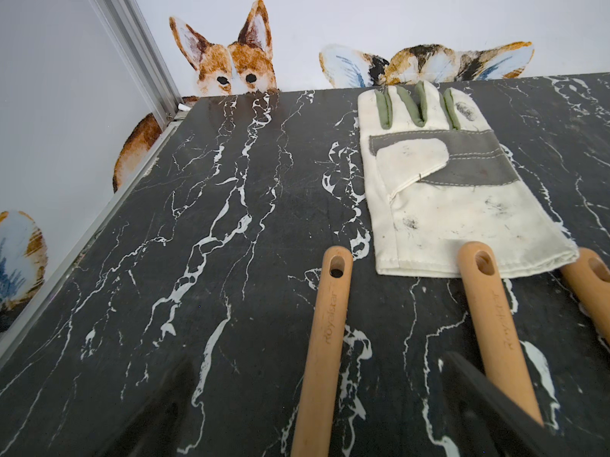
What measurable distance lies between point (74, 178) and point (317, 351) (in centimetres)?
33.7

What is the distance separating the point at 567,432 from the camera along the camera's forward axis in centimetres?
11.9

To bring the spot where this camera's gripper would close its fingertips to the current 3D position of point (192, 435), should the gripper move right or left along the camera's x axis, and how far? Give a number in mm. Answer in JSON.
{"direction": "left", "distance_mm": 66}

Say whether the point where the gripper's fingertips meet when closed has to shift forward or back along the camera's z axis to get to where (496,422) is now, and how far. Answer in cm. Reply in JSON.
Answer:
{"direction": "back", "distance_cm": 2.7}

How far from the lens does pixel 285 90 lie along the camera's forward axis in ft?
1.303

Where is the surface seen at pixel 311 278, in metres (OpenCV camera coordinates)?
(0.005, 0.034, 0.186)

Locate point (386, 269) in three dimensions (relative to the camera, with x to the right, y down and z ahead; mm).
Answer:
(58, 27, 178)

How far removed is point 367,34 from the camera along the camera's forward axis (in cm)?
33.2

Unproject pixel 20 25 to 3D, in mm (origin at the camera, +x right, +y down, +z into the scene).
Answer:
(-278, -187, 262)

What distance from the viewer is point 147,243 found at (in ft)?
0.757

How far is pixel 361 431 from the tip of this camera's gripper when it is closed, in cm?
6.6

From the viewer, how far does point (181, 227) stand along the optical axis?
0.236m

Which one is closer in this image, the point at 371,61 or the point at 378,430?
the point at 378,430

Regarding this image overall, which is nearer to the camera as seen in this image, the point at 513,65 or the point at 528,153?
the point at 528,153

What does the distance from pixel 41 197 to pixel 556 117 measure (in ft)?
1.787

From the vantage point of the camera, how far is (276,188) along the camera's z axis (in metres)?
0.248

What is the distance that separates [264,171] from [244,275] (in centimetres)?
11.3

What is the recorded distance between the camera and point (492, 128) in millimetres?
257

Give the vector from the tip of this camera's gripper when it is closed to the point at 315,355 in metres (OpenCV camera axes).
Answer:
(0.000, 0.017, 0.046)

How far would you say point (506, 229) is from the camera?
0.588ft

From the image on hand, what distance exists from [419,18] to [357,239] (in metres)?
0.301

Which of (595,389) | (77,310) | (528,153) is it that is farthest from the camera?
(528,153)

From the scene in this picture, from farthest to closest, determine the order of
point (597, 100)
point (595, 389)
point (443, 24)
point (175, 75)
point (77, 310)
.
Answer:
1. point (175, 75)
2. point (443, 24)
3. point (597, 100)
4. point (77, 310)
5. point (595, 389)

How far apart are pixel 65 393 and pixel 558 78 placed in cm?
55.3

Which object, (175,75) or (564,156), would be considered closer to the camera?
(564,156)

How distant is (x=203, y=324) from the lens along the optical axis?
0.179 metres

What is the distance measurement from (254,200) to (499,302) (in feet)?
0.651
